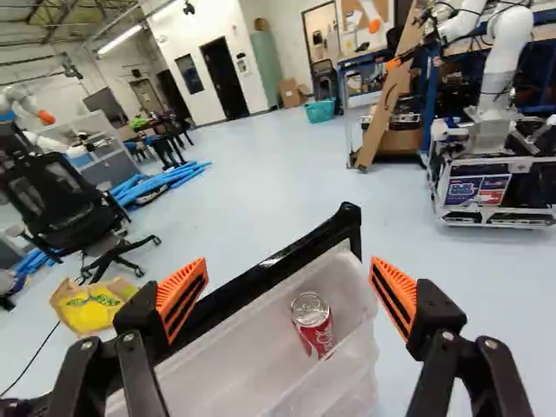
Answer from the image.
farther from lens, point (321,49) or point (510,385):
Point (321,49).
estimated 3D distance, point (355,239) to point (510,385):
0.25 metres.
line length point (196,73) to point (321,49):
3.89 metres.
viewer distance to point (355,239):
0.32 metres.
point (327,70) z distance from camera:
3.72 metres.
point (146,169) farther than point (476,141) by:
3.19 metres.
